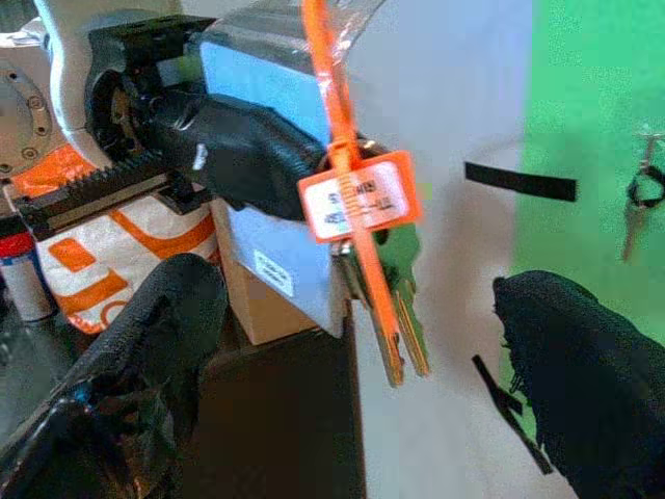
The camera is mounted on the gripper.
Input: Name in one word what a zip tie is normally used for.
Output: Fastening
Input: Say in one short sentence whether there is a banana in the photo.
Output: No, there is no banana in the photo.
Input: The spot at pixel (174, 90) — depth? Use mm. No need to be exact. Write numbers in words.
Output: One hundred thirty millimetres.
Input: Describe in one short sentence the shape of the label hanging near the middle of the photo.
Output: The label is rectangular.
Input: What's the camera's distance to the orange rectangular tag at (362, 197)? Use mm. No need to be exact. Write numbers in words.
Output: Eighty-eight millimetres.
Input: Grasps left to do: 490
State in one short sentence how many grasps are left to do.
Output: There are 490 grasps left to do.
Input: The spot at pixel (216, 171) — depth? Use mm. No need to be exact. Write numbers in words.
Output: One hundred thirteen millimetres.
